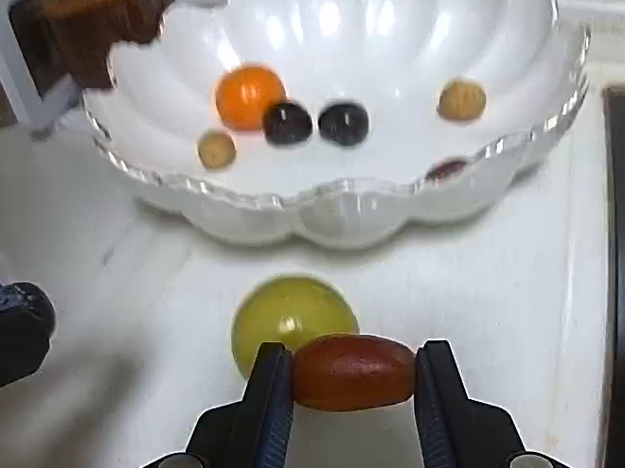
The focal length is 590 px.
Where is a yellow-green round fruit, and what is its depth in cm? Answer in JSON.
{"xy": [294, 312], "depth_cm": 20.2}
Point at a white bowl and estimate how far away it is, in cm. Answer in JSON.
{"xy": [383, 39], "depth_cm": 42.0}
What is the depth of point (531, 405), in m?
0.206
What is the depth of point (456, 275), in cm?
26.3
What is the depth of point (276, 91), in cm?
35.1
